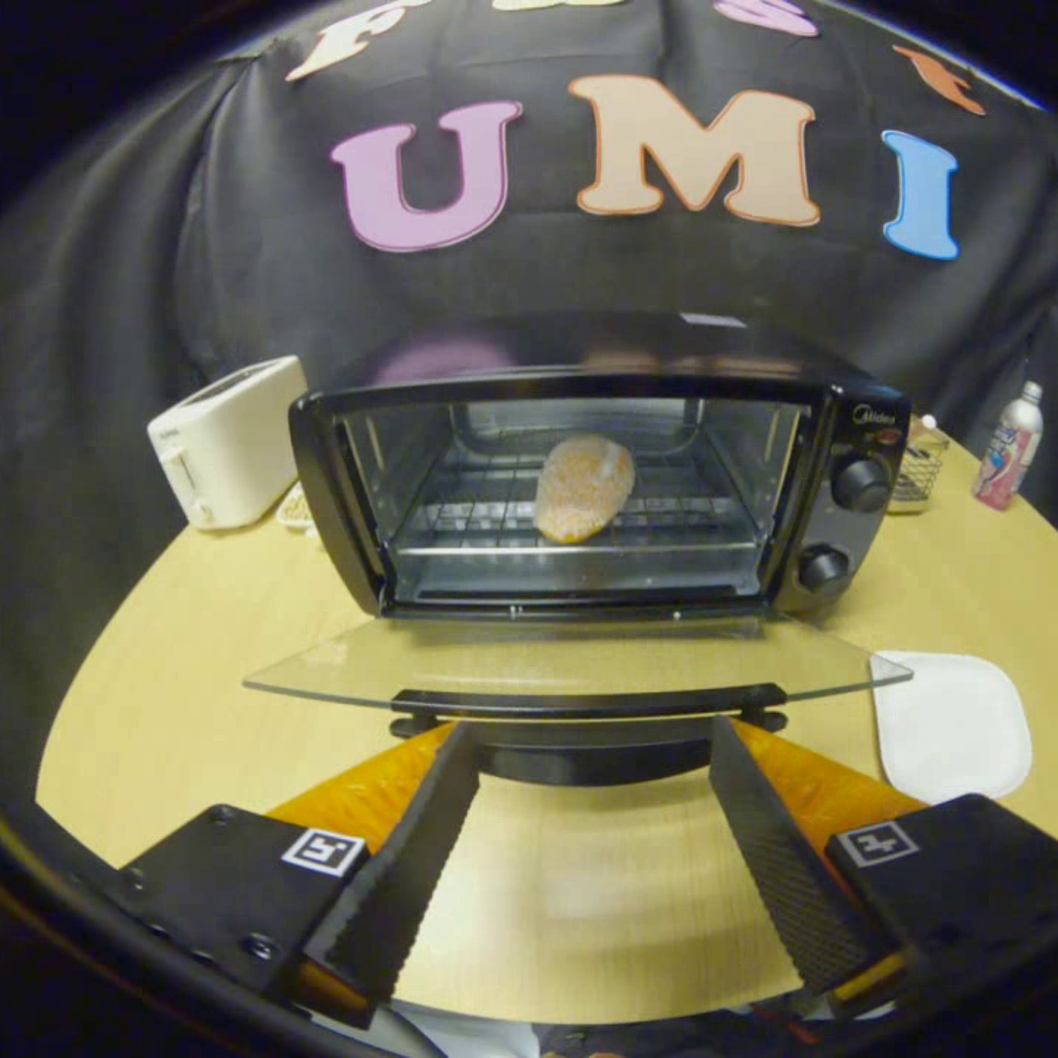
* **farther from lens, the white pop-up toaster located at [229, 441] or the white plate located at [949, 723]:** white pop-up toaster
* **width of the speckled orange-brown bread roll located at [582, 485] in scene (cm):** 5.2
* **Euclidean the speckled orange-brown bread roll located at [582, 485]–the white plate located at [949, 723] (cm):** 29.6
* **the white pop-up toaster located at [229, 441] → the black toaster oven located at [825, 485] length (cm):** 51.7
